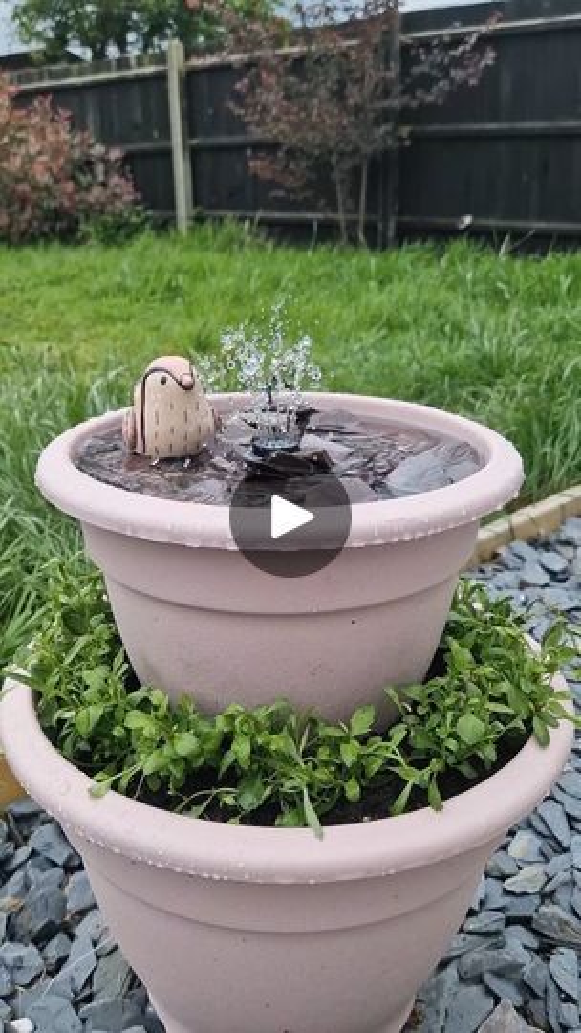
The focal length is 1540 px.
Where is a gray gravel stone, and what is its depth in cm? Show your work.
Pixel: (494, 961)
Opposite edges: (459, 967), (528, 955)
Size in the image = √((528 − 459)² + (967 − 955)²) = 70 px
Real size ≈ 6.8 cm
Depth = focal length × real size / size in the image = 1540 × 6.8 / 70 = 149.6 cm
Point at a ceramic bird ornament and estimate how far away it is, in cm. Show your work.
Pixel: (169, 412)
Opposite edges: (161, 458), (178, 356)
Size in the image = √((178 − 161)² + (458 − 356)²) = 103 px
Real size ≈ 8.9 cm
Depth = focal length × real size / size in the image = 1540 × 8.9 / 103 = 133.1 cm
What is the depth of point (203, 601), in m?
1.202
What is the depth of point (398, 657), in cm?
127.0
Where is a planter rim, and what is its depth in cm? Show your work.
Pixel: (216, 519)
Opposite edges: (44, 496), (522, 473)
Size in the image = √((522 − 44)² + (496 − 473)²) = 479 px
Real size ≈ 37.5 cm
Depth = focal length × real size / size in the image = 1540 × 37.5 / 479 = 120.6 cm
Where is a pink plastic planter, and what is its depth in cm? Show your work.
Pixel: (285, 616)
Opposite edges: (109, 590), (461, 567)
Size in the image = √((461 − 109)² + (590 − 567)²) = 353 px
Real size ≈ 28.0 cm
Depth = focal length × real size / size in the image = 1540 × 28.0 / 353 = 122.2 cm
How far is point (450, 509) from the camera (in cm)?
119.9
